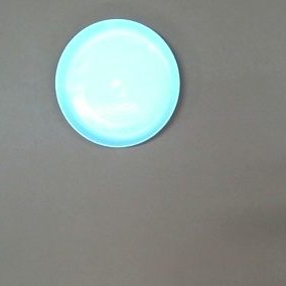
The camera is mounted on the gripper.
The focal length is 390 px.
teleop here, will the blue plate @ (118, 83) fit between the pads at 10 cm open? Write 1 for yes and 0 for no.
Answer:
0
